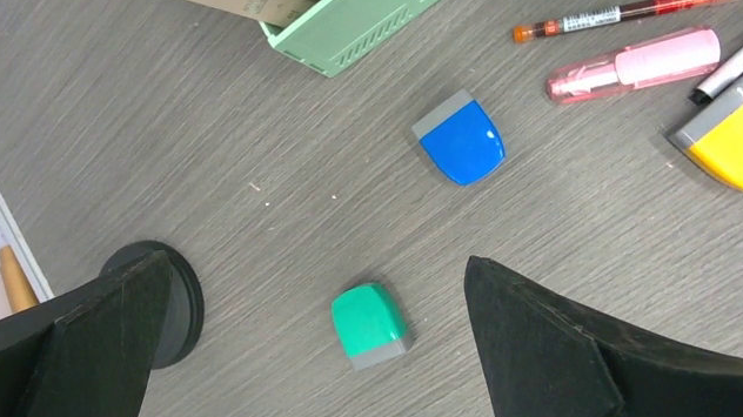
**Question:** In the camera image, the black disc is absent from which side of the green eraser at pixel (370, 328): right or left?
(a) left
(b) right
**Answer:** b

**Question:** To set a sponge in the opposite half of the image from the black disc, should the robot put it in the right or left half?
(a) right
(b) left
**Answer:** a

